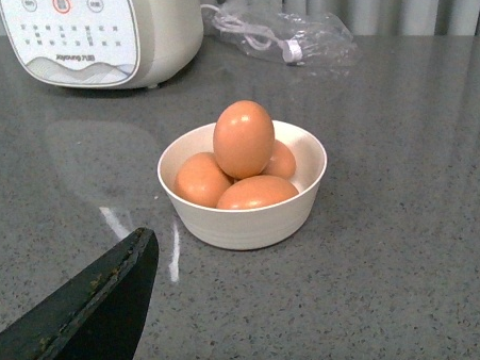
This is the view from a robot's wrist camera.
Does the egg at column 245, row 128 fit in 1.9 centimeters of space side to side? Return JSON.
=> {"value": false}
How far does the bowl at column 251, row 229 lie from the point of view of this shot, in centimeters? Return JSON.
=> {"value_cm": 26.5}
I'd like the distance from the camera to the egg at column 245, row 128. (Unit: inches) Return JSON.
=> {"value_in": 10.9}
